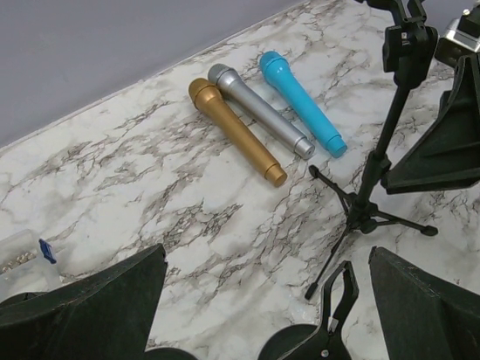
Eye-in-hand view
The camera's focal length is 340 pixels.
<question>Where is the black tripod stand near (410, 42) left-right relative to the gripper fingers, and how far? Use a full sentence.</question>
<answer>The horizontal offset in the image from the tool tip to the black tripod stand is 0.092 m right.</answer>
<question>Along the gripper's pointing direction, would the black tripod stand lie beyond a 0.29 m advance? True or false?</question>
<answer>False</answer>
